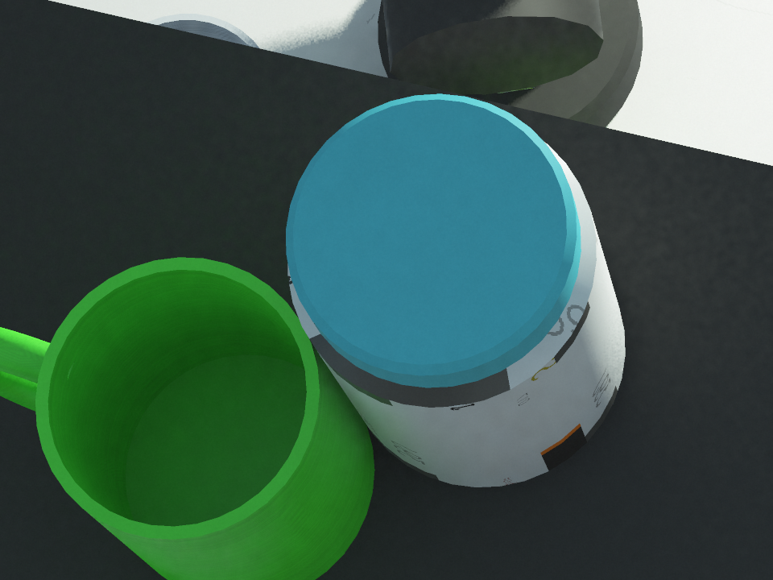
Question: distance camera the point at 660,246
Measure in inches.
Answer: about 31.8 inches

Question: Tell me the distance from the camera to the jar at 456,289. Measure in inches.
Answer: about 27.4 inches

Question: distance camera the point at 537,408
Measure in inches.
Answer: about 29.0 inches

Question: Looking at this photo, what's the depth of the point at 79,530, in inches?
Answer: about 31.9 inches

